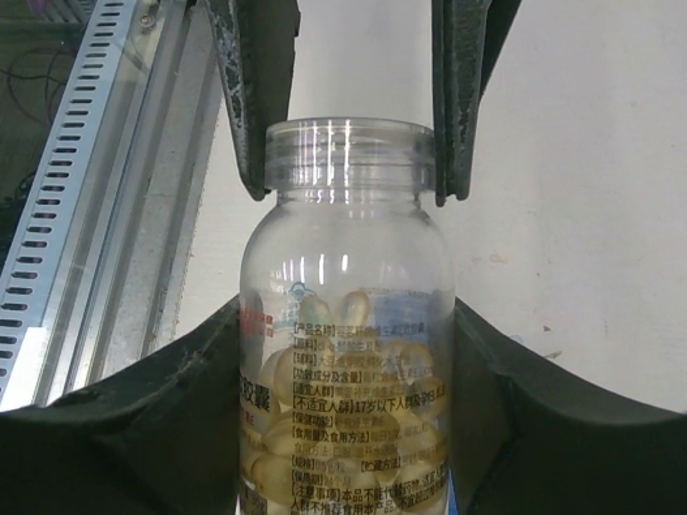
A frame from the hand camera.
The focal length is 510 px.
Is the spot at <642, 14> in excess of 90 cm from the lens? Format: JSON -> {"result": false}
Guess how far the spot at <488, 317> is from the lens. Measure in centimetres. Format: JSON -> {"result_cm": 31.4}
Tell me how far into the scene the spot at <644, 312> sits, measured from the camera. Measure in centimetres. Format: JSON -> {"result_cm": 31.0}
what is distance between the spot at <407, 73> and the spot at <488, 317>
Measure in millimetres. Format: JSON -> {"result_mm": 193}
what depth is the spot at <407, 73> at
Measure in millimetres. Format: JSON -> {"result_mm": 381}
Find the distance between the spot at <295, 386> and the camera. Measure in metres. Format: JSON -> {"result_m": 0.102}
